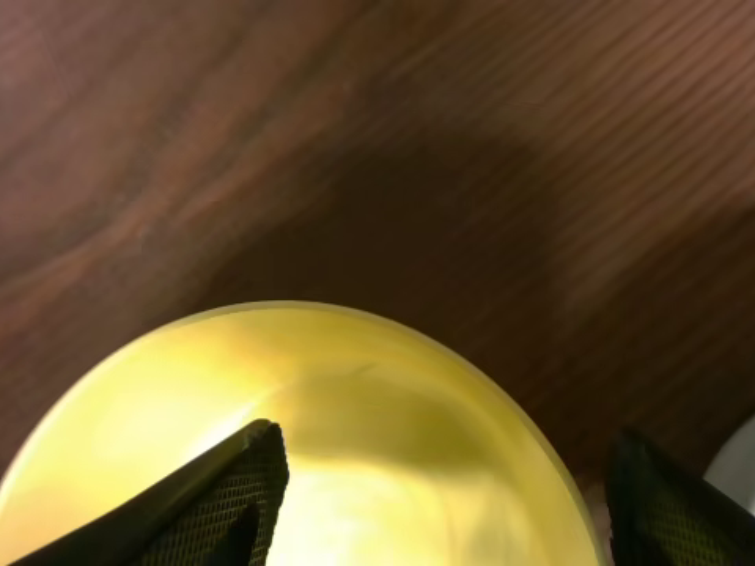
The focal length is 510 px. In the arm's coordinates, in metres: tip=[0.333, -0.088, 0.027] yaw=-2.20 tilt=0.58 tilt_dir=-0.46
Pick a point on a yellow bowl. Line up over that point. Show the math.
Yellow bowl: at (431, 485)
Where the gripper would land: (454, 437)
Error right in the picture ≈ -0.006 m
Error up in the picture ≈ -0.012 m
Picture right, in the arm's axes = (cos(yaw), sin(yaw)) = (cos(-2.20), sin(-2.20)) = (-0.589, -0.808)
Picture up, in the arm's axes = (-sin(yaw), cos(yaw)) = (0.808, -0.589)
Move = error right × picture right + error up × picture up = -0.006 × (-0.589, -0.808) + (-0.012) × (0.808, -0.589) = (-0.006, 0.012) m
Target = tip + move = (0.333, -0.088) + (-0.006, 0.012) = (0.327, -0.076) m
Distance to move = √((-0.006)² + 0.012²) = 0.013 m
Lined up already (within 0.02 m)? 0.013 < 0.02, so yes
